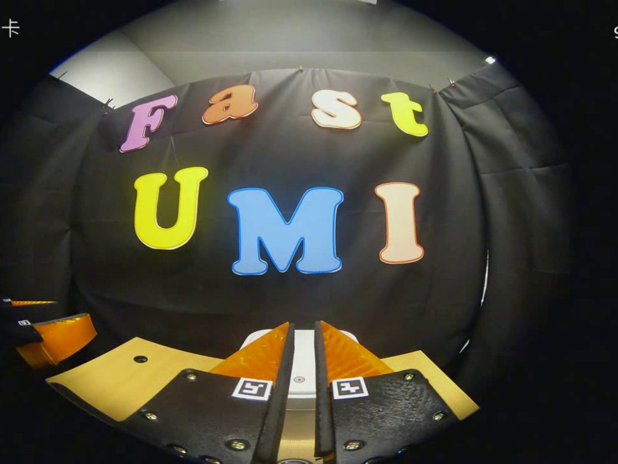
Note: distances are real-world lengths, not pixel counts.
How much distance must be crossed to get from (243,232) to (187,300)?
32.9 centimetres

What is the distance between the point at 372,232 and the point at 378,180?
0.20 meters

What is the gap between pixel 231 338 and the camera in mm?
569

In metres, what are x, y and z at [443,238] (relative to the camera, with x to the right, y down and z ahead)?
(0.489, 0.025, 0.635)

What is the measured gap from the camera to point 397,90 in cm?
67.5

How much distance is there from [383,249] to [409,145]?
46.6 cm

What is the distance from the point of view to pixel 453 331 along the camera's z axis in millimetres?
592

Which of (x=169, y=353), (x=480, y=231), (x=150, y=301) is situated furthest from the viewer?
(x=480, y=231)

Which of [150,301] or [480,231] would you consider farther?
[480,231]

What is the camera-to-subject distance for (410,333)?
0.61m

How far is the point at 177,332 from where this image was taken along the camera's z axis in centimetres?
55.0

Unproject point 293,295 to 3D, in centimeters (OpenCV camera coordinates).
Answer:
(-4.6, 21.9, 60.0)

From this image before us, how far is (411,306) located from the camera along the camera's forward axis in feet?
2.04

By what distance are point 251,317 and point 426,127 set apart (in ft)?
3.49

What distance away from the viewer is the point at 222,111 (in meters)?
0.59

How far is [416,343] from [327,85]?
1.23 meters

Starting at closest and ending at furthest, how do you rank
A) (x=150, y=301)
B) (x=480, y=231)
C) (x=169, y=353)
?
1. (x=169, y=353)
2. (x=150, y=301)
3. (x=480, y=231)

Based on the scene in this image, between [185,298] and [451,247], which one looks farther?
[451,247]

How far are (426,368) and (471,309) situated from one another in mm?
352

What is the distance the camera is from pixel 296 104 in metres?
0.63

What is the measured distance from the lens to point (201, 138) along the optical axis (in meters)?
0.58

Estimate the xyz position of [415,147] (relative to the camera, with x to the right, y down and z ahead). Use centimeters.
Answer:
(41.3, -37.4, 66.2)
